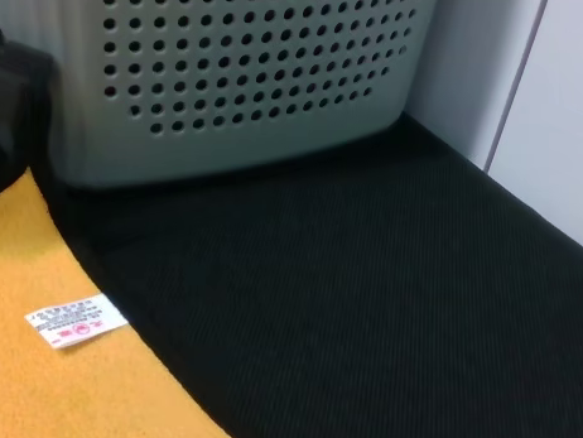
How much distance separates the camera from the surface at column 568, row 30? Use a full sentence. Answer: The surface at column 568, row 30 is at a depth of 37 centimeters.
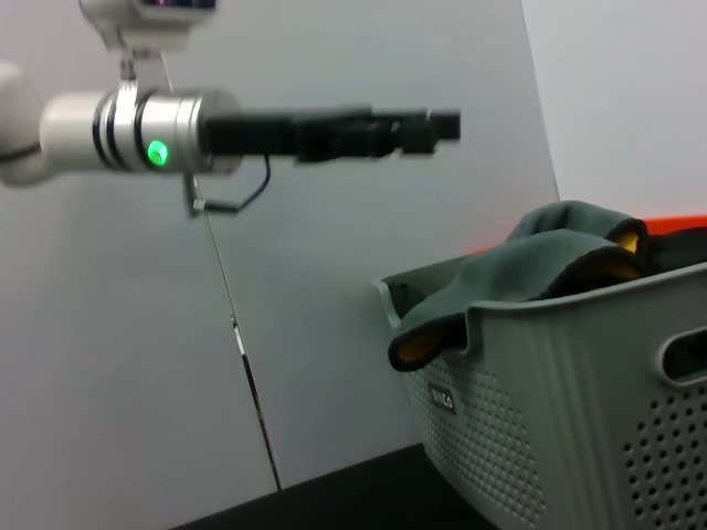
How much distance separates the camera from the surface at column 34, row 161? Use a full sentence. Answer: The surface at column 34, row 161 is at a depth of 47 centimeters.
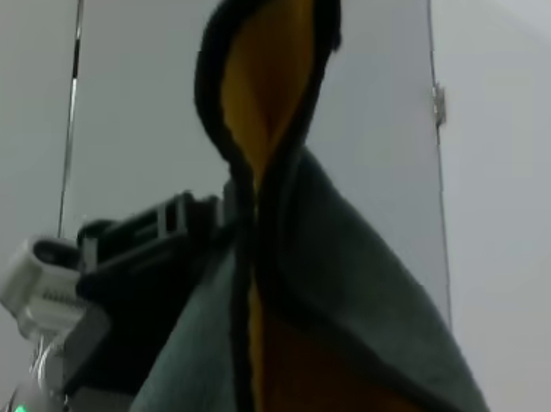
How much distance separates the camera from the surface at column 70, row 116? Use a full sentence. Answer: The surface at column 70, row 116 is at a depth of 85 centimeters.
